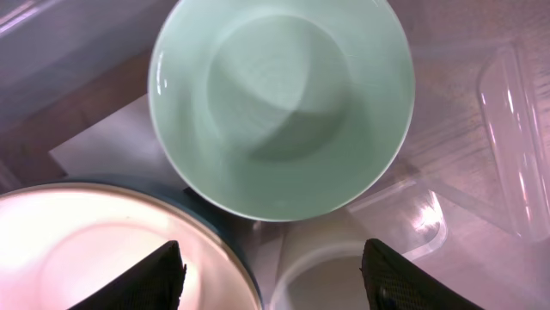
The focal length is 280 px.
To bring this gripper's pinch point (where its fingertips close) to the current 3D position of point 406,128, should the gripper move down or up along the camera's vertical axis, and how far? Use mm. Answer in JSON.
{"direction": "up", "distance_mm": 48}

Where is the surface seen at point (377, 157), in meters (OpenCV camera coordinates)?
(0.056, 0.001, 0.154)

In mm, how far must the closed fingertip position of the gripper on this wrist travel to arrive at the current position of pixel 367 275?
32

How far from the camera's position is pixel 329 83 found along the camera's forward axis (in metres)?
0.178

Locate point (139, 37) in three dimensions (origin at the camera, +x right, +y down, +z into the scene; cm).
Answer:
(-8.7, -7.5, 17.6)

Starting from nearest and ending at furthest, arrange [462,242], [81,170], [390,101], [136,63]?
[390,101], [136,63], [81,170], [462,242]

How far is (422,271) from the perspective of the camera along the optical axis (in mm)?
70

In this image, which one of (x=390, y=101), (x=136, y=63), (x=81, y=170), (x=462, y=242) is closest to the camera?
(x=390, y=101)

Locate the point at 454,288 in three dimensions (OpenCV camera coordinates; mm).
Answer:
(163, 122, 253)

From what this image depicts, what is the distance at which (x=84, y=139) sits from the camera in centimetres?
19.6

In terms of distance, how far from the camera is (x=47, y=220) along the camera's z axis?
15.7 cm

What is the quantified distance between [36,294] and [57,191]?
0.091 m

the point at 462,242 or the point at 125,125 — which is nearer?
the point at 125,125

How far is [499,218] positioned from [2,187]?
393mm

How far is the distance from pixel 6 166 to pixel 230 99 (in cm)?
17.3

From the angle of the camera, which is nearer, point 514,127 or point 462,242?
point 514,127

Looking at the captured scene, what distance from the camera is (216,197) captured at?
14.3cm

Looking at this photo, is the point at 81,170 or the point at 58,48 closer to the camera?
the point at 58,48

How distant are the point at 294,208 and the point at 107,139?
0.142 meters

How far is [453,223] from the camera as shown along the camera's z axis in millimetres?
231

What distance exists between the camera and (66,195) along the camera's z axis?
0.468 feet

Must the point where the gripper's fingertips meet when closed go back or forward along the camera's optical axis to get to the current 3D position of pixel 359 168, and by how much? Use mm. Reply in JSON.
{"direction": "forward", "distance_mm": 62}

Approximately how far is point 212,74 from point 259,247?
0.129 m

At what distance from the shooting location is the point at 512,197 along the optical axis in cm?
22.6

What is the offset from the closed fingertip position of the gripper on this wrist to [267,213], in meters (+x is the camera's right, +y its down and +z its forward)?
(-0.004, -0.004, 0.050)

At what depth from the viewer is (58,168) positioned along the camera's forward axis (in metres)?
0.202

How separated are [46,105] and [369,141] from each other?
0.213m
